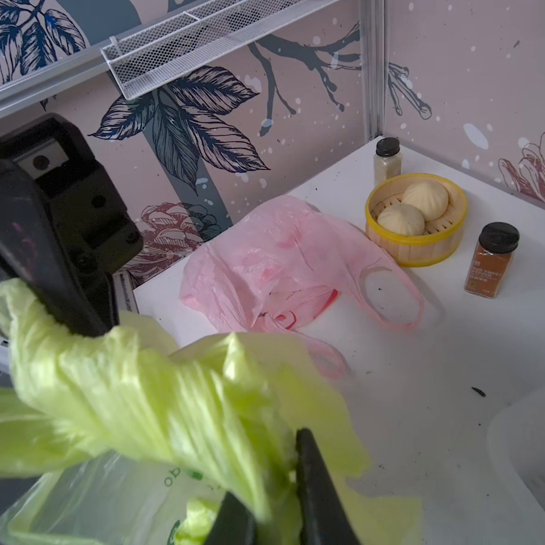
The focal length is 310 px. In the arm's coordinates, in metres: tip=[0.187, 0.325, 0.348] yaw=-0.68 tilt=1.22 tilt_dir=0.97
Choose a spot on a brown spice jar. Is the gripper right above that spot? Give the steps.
Brown spice jar: at (493, 264)
Going straight down, the gripper lands at: (279, 443)
Offset right in the image ≈ 0.239 m
Offset up in the image ≈ 0.261 m
Image right, in the arm's axes = (cos(yaw), sin(yaw)) = (cos(-0.68), sin(-0.68)) = (0.778, -0.629)
Image up, in the arm's axes = (-sin(yaw), cos(yaw)) = (0.629, 0.778)
Move = offset right × image right + offset up × image up = 0.239 × (0.778, -0.629) + 0.261 × (0.629, 0.778) = (0.350, 0.053) m
New position = tip + move = (0.187, 0.325) + (0.350, 0.053) = (0.537, 0.378) m
Distance to move = √(0.350² + 0.053²) = 0.354 m
Lined up (within 0.02 m)? 0.354 ≥ 0.02, so no
